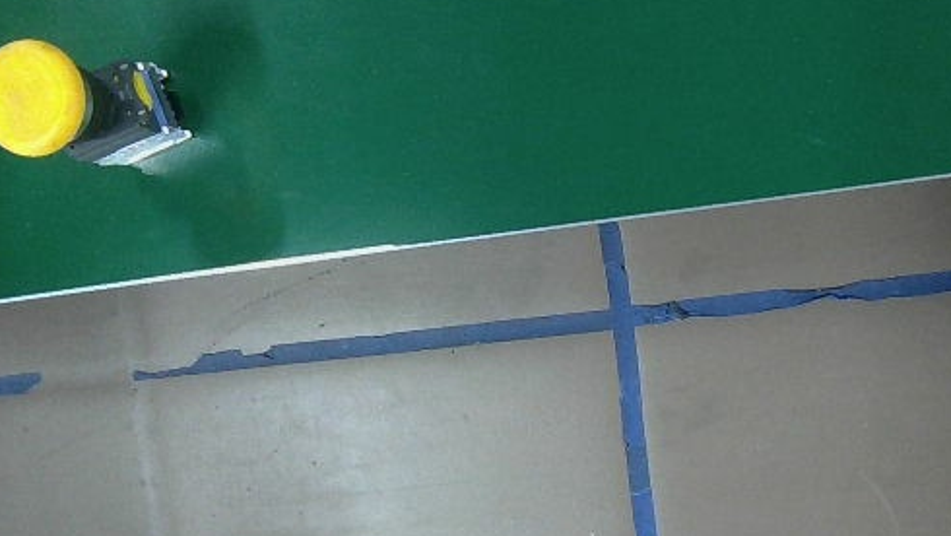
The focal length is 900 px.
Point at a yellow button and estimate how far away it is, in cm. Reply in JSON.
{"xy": [33, 98], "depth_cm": 30.0}
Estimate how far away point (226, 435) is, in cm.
45.7
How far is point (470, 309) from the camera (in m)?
0.436
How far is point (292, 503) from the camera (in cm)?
45.7
